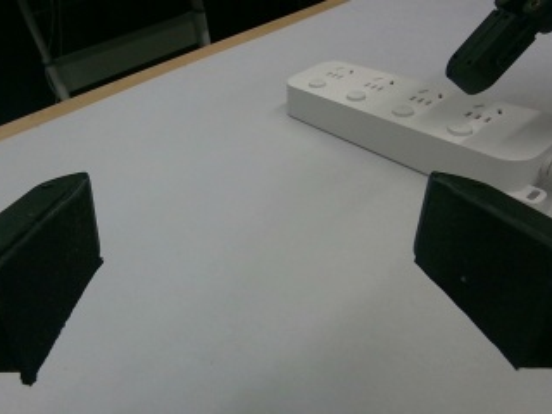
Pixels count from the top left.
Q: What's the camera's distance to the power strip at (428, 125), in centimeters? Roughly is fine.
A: Seen from the camera, the power strip at (428, 125) lies at a depth of 25 centimeters.
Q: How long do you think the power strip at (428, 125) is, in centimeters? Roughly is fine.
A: The object referred to as the power strip at (428, 125) is roughly 19 centimeters long.
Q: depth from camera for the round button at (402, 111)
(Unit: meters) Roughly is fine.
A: The camera is separated from the round button at (402, 111) by 0.27 meters.
